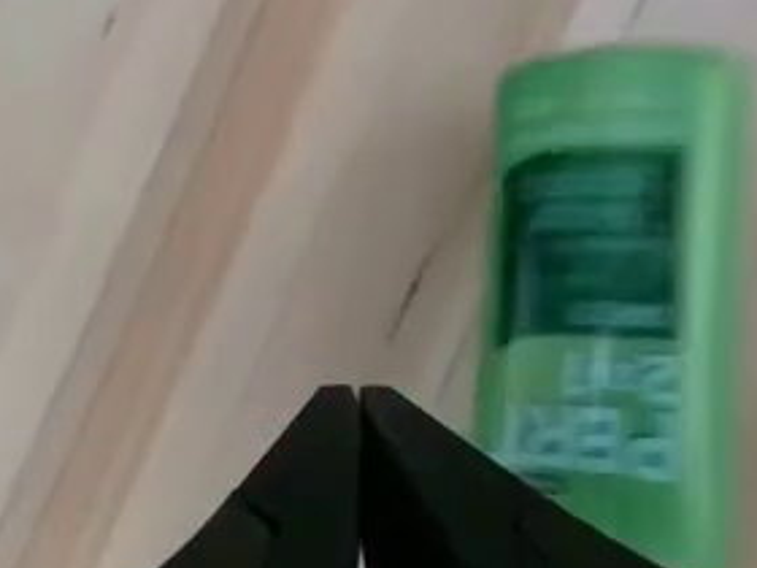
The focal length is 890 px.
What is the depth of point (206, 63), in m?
0.191
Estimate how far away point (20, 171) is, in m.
0.202
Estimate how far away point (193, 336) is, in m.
0.177
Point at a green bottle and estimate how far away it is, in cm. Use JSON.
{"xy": [606, 374], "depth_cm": 12.2}
